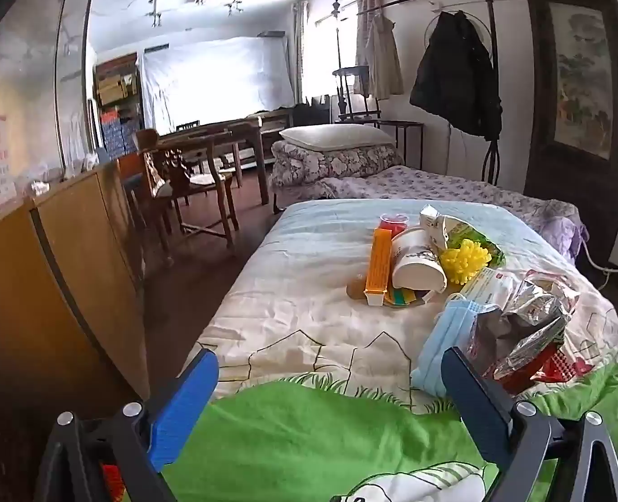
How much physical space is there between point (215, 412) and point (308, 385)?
0.216 ft

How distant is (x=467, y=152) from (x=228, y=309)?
175.8 centimetres

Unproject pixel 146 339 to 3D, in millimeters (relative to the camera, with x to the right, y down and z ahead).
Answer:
(-622, 318, 884)

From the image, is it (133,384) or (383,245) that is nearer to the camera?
(383,245)

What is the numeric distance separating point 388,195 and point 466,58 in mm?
808

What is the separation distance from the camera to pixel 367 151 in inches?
64.23

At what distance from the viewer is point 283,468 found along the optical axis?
110 millimetres

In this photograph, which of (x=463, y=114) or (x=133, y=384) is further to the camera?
(x=463, y=114)

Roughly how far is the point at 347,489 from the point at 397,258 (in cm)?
21.2

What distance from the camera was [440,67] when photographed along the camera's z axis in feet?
3.162

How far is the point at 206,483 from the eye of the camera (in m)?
0.100

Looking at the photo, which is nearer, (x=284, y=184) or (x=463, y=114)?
(x=463, y=114)

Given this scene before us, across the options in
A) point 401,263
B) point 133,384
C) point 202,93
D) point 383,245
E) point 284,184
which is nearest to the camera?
point 401,263

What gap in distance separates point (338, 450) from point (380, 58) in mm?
2114

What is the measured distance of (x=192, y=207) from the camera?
2012 millimetres

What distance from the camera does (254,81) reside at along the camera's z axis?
3.051 meters

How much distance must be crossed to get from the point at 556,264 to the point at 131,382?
0.999m

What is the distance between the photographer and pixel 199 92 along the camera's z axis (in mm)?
2778

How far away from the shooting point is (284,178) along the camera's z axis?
1546 mm

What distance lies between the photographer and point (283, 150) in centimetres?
154.2

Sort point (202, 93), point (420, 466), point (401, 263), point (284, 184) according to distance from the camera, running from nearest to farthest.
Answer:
point (420, 466) → point (401, 263) → point (284, 184) → point (202, 93)

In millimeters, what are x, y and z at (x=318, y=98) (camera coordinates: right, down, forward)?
(77, -1847, 3008)

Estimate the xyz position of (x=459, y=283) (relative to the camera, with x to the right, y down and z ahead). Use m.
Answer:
(0.150, 0.031, 0.247)
